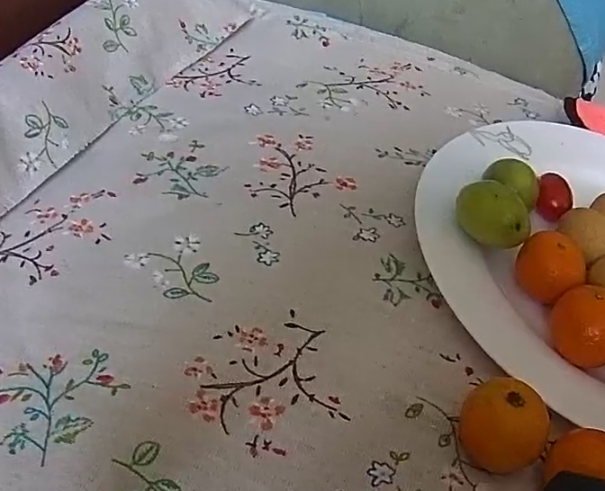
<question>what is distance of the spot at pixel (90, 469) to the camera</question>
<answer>0.195 m</answer>
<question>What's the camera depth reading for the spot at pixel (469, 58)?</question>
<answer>0.443 m</answer>
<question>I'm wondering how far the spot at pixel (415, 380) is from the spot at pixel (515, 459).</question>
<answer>0.048 m</answer>
